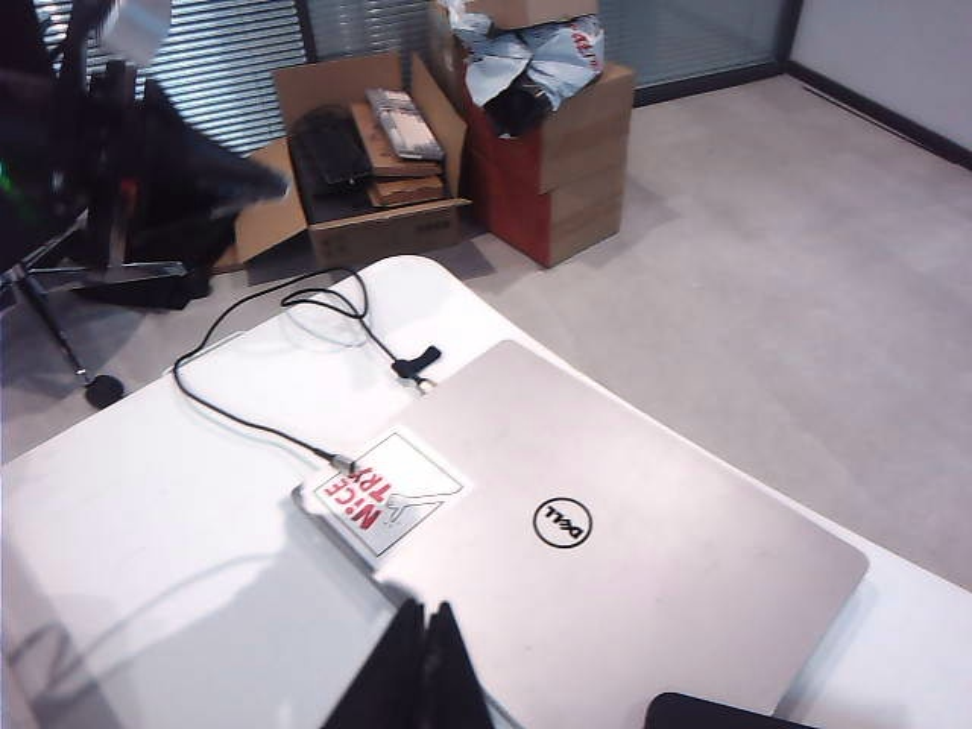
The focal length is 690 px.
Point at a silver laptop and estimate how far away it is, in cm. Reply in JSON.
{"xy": [612, 568], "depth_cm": 44.1}
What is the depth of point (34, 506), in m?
0.513
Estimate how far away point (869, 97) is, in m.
2.411
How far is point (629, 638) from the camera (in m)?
0.408
